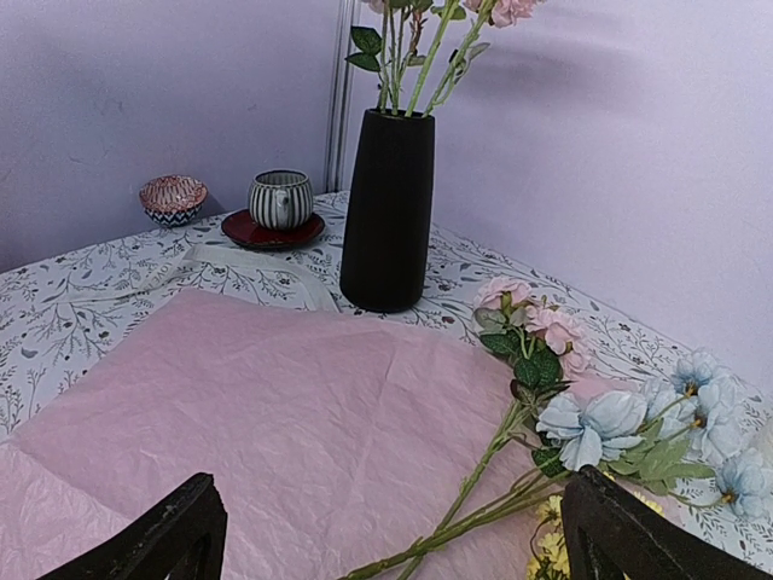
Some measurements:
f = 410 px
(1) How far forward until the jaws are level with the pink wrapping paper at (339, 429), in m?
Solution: 0.166 m
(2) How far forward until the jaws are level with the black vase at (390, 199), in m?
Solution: 0.334 m
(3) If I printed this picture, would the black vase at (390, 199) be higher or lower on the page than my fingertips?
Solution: Higher
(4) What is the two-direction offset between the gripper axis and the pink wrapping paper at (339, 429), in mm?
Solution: Left 38 mm, down 140 mm
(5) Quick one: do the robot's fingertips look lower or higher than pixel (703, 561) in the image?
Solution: Higher
